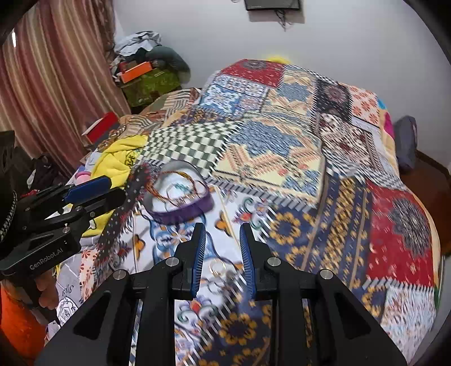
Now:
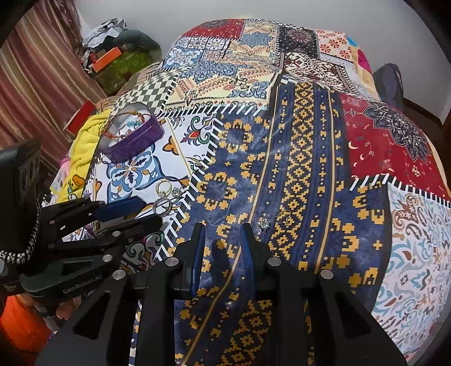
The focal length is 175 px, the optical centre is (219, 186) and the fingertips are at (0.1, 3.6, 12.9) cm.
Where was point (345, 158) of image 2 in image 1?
[365, 259]
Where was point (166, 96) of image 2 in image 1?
[215, 159]
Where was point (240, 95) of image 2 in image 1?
[294, 187]
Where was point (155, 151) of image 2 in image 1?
[206, 226]
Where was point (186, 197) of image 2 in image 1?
[239, 279]
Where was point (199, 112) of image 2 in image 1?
[253, 195]
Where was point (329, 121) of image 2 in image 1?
[360, 222]
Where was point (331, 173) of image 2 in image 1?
[352, 269]
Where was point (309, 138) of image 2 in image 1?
[342, 239]
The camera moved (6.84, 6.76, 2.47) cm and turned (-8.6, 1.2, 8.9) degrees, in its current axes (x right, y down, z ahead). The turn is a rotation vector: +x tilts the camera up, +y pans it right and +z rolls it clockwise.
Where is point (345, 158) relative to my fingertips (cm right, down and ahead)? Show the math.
Same point in image 1: (365, 259)
Lens distortion: too large to triangulate
Depth by eye ≈ 13.5 cm
Right of the camera ≈ 12.2 cm
Down from the camera ≈ -2.7 cm
Offset = (right, down, depth) − fingertips = (12.2, -2.7, 13.5) − (0.1, 3.6, 12.9) = (12.1, -6.3, 0.6) cm
Would closing now pinch that exact spot? no
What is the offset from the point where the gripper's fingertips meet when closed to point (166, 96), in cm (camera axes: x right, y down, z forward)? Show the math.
Same point in image 1: (215, 159)
Lens distortion: too large to triangulate
Depth by eye ≈ 26.2 cm
Right of the camera ≈ -9.1 cm
Down from the camera ≈ -15.5 cm
Offset = (right, down, depth) − fingertips = (-9.1, -15.5, 26.2) − (0.1, 3.6, 12.9) = (-9.2, -19.1, 13.3) cm
Would closing now pinch that exact spot? no
